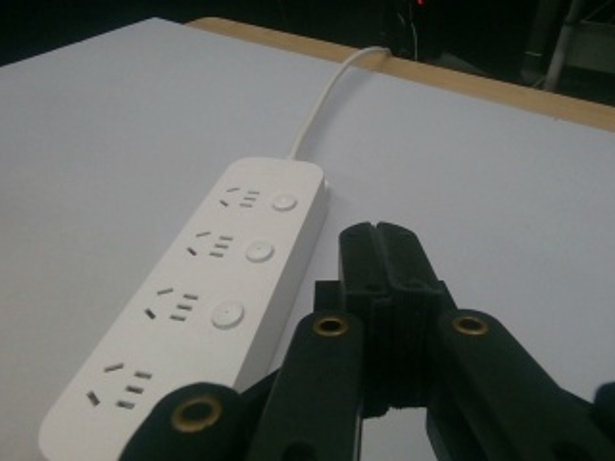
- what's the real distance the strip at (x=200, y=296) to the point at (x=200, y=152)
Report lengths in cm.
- It comes to 19.2 centimeters.
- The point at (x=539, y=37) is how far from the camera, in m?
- Approximately 1.662 meters.
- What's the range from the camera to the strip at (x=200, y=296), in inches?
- 8.2 inches or so.
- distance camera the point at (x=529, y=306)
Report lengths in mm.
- Looks like 227 millimeters.
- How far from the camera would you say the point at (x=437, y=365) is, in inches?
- That's 2.7 inches.
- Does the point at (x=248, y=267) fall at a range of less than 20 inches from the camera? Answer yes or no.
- Yes.
